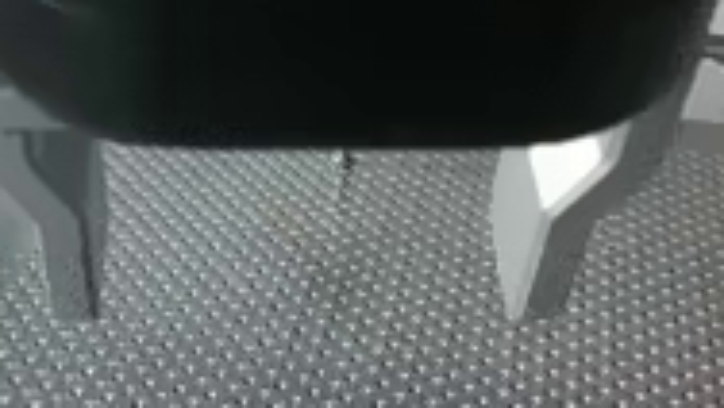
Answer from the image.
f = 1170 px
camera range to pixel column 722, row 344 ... 793 mm
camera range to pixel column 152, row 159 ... 945 mm
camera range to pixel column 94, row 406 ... 687 mm
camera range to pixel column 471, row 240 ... 877 mm
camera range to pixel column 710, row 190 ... 965 mm
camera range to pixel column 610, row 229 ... 905 mm
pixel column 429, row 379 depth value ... 736 mm
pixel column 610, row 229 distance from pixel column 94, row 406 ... 419 mm
